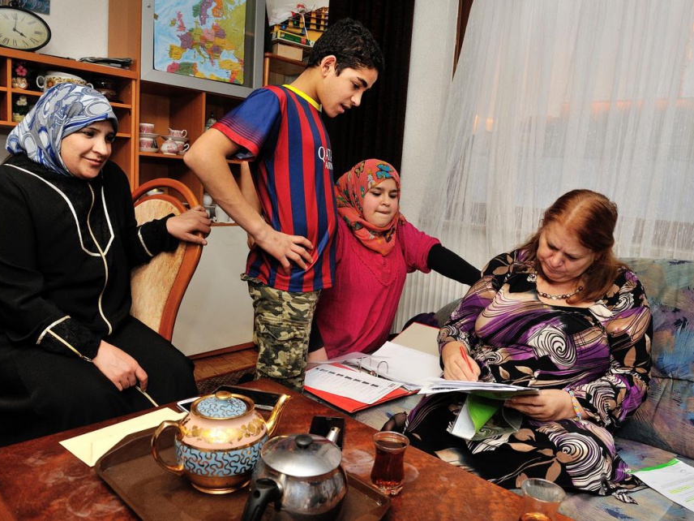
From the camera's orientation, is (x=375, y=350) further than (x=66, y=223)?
Yes

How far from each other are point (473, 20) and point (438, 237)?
0.99 m

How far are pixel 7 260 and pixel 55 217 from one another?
162 millimetres

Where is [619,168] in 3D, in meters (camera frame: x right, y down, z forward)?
(1.02, -0.35, 1.94)

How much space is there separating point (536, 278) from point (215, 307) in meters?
1.96

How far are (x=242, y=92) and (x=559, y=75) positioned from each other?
175cm

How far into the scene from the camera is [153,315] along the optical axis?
1.66m

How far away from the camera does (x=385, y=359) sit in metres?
1.74

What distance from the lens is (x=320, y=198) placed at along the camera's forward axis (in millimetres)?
1457

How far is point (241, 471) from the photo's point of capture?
2.59ft

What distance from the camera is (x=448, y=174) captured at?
2.44 m

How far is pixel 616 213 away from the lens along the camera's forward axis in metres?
1.36

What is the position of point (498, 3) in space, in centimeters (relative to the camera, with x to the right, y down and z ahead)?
(66, -112, 226)

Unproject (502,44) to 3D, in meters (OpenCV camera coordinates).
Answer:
(0.67, -0.94, 2.25)

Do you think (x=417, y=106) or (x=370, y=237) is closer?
(x=370, y=237)

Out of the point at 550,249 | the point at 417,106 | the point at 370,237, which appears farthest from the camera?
the point at 417,106

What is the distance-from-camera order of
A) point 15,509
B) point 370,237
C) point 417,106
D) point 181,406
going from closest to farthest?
1. point 15,509
2. point 181,406
3. point 370,237
4. point 417,106

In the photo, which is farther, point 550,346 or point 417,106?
point 417,106

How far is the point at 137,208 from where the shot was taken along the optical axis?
1.83m

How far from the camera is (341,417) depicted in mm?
1027

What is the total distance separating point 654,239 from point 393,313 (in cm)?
100

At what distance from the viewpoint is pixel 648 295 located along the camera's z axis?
153 centimetres

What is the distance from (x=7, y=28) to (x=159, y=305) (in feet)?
5.24
